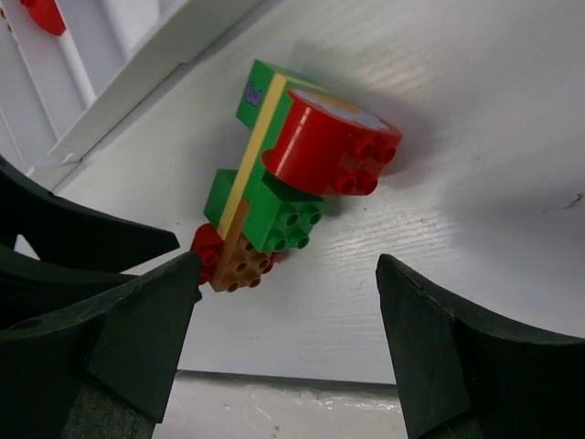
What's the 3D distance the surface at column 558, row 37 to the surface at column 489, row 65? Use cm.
2.4cm
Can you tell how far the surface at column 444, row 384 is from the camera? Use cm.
7.8cm
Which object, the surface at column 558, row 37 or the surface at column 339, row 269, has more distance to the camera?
The surface at column 339, row 269
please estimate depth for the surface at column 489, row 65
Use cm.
14.8cm
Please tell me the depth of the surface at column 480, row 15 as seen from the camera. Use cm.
14.5cm
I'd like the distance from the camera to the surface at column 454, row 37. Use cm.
15.2cm
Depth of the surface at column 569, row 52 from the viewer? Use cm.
13.3cm
